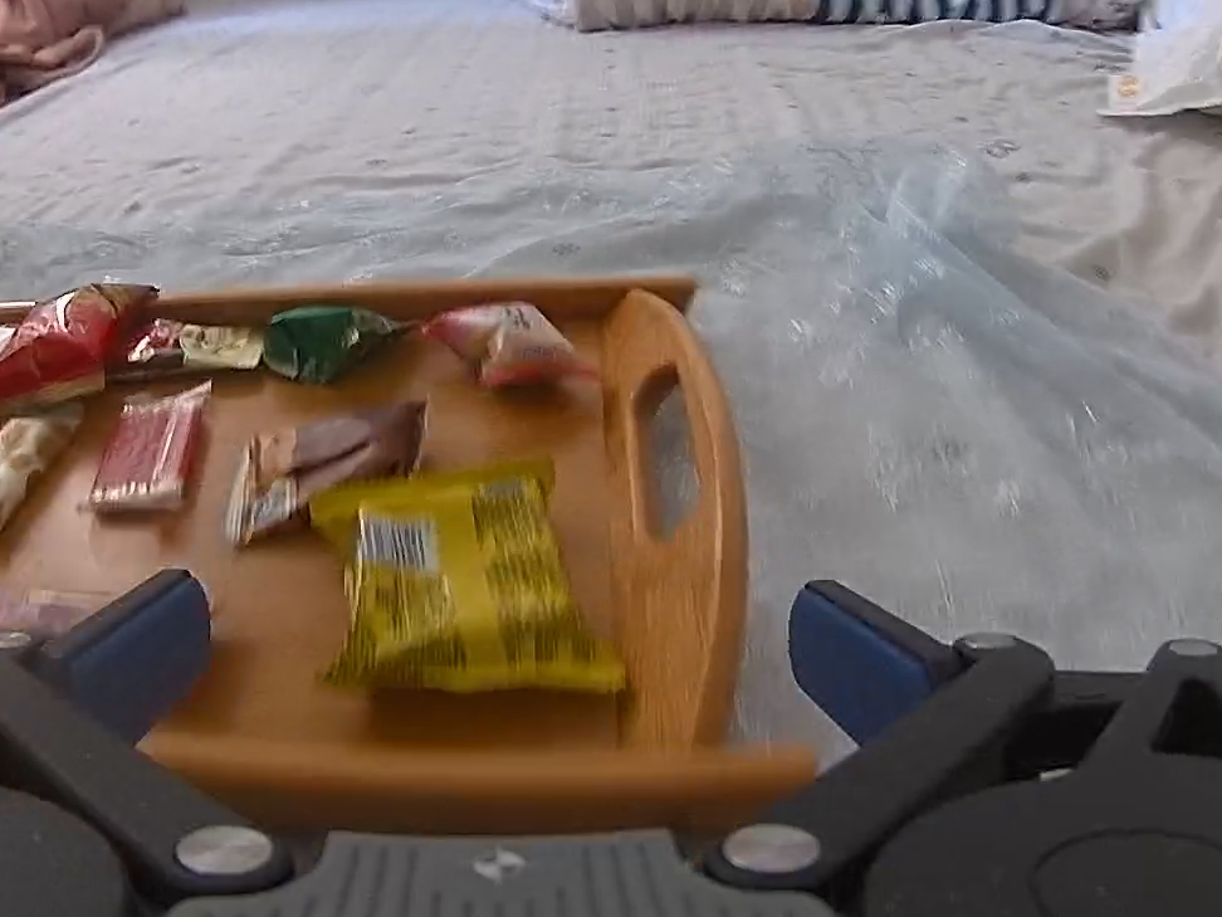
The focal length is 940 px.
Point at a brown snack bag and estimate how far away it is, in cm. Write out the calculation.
Position in the image: (286, 464)
Edges: (230, 497), (424, 422)
Span in the image = sqrt((424 - 230)**2 + (497 - 422)**2) = 208 px
Physical span ~ 7.0 cm
Depth = focal length * physical span / span in the image = 940 * 7.0 / 208 = 31.6 cm
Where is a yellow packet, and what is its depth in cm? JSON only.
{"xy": [453, 561], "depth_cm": 24.7}
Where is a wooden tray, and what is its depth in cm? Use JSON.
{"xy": [299, 754], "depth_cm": 19.2}
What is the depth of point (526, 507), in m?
0.264
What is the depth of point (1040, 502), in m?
0.269
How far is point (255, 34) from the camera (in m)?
1.230
